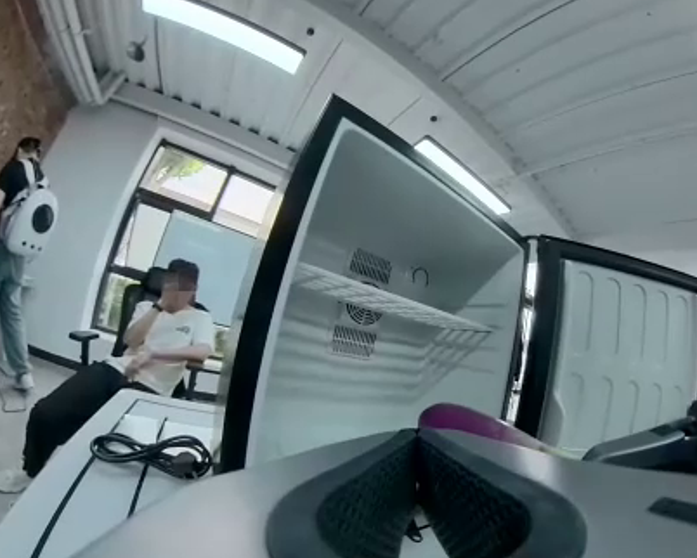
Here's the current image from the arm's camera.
between the surface at <260, 94> and the surface at <576, 153> which is further from camera
Tell me briefly.
Answer: Probably the surface at <260, 94>.
Which one's further back, the surface at <604, 233> or the surface at <392, 175>? Tell me briefly.
Answer: The surface at <604, 233>, by depth.
Say the depth of the surface at <214, 281>. Answer in meters. Answer in a sentence.
Answer: The camera is 2.49 meters from the surface at <214, 281>.
How far from the camera would you say the surface at <455, 304> is? Answer in meters. Tell me briefly.
Answer: Depth: 0.51 meters.
